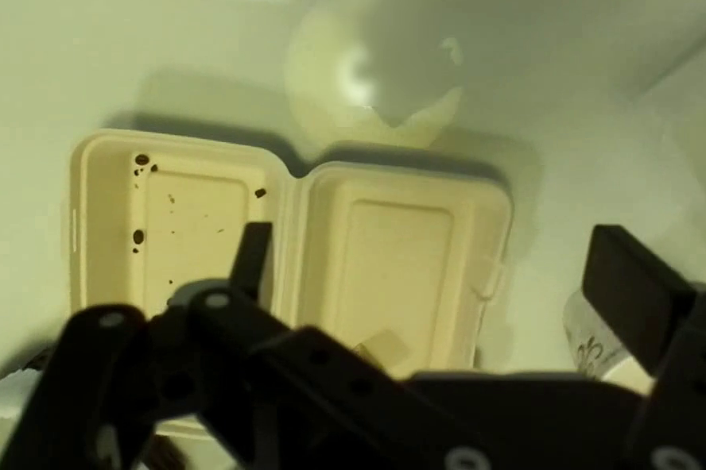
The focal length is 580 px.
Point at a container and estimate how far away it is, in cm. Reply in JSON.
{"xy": [387, 230], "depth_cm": 43.8}
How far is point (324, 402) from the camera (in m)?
0.081
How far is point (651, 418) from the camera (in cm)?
7.6
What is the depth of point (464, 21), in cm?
39.1
